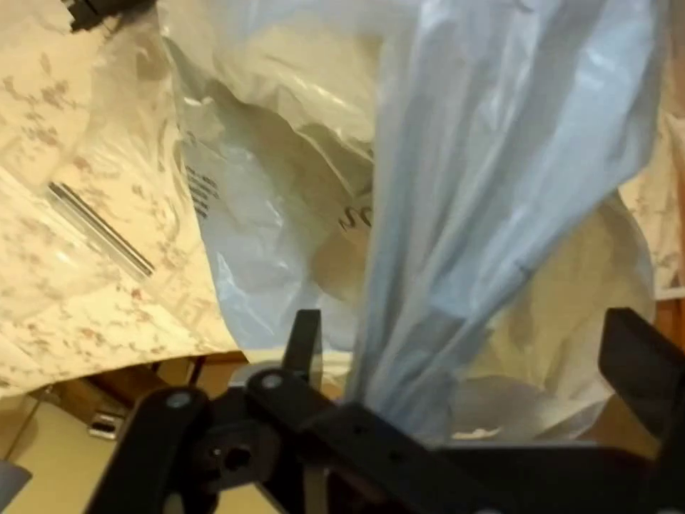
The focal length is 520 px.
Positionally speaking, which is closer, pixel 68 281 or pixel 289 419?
pixel 289 419

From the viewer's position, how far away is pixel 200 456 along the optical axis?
108 mm

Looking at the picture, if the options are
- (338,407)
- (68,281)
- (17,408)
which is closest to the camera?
(338,407)

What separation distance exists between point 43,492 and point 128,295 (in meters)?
1.328

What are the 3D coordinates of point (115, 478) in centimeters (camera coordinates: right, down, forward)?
(-3.7, 3.6, 8.7)

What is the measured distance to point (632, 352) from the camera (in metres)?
0.139

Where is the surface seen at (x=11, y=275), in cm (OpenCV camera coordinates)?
(-66.3, 3.7, 108.3)

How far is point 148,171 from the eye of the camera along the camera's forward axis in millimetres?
495

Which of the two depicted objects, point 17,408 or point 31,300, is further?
point 17,408

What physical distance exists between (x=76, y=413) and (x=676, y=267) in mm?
2264

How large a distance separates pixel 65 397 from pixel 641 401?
228.3 cm

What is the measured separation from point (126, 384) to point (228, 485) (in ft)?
6.896

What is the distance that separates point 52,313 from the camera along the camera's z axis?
1169 mm

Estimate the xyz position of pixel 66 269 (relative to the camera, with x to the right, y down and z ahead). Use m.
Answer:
(-0.532, 0.024, 1.035)

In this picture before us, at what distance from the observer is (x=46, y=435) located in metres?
2.013

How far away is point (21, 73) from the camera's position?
2.281ft

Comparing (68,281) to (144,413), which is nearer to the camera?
(144,413)

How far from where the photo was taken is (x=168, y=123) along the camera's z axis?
0.471 m

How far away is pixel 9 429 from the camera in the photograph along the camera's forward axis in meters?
1.892

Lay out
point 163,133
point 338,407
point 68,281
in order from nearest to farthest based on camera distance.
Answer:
point 338,407, point 163,133, point 68,281

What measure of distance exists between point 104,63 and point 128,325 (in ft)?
2.607

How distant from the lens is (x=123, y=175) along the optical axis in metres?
0.501

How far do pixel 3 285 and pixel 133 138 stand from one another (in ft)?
2.722
